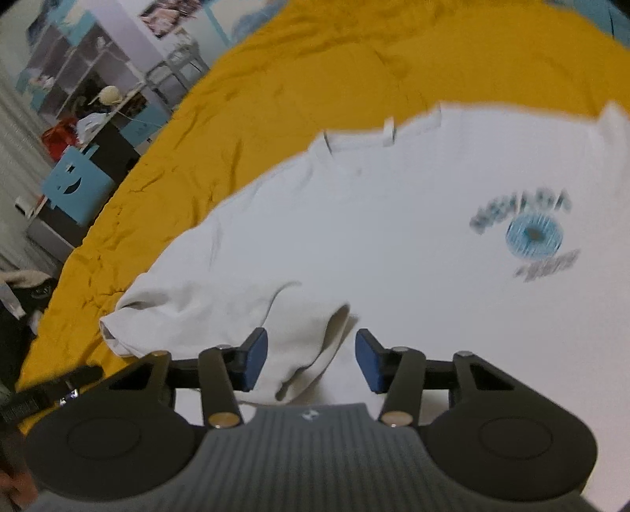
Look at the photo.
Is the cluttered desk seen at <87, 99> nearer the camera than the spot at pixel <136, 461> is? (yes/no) no
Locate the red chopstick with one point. This photo doesn't show any red chopstick.
